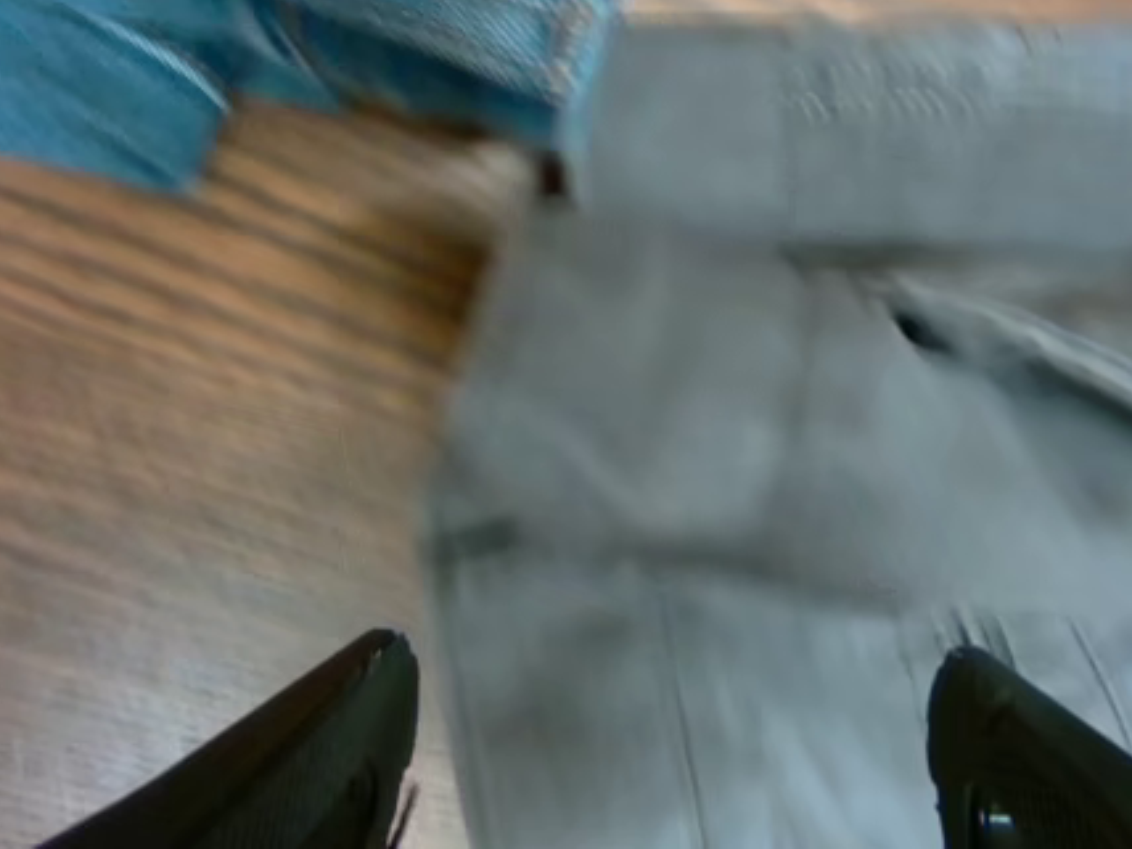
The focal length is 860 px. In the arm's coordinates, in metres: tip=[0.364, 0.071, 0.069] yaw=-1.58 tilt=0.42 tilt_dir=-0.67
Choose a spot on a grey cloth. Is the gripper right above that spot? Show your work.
Grey cloth: pixel (998, 350)
Going straight down, the gripper lands at: (569, 494)
Error right in the picture ≈ 0.095 m
Error up in the picture ≈ 0.028 m
Picture right, in the arm's axes = (cos(yaw), sin(yaw)) = (cos(-1.58), sin(-1.58)) = (-0.009, -1.000)
Picture up, in the arm's axes = (-sin(yaw), cos(yaw)) = (1.000, -0.009)
Move = error right × picture right + error up × picture up = 0.095 × (-0.009, -1.000) + 0.028 × (1.000, -0.009) = (0.027, -0.095) m
Goal = tip + move = (0.364, 0.071) + (0.027, -0.095) = (0.391, -0.024) m
Distance to move = √(0.027² + (-0.095)²) = 0.099 m
Lined up (within 0.02 m)? 0.099 ≥ 0.02, so no
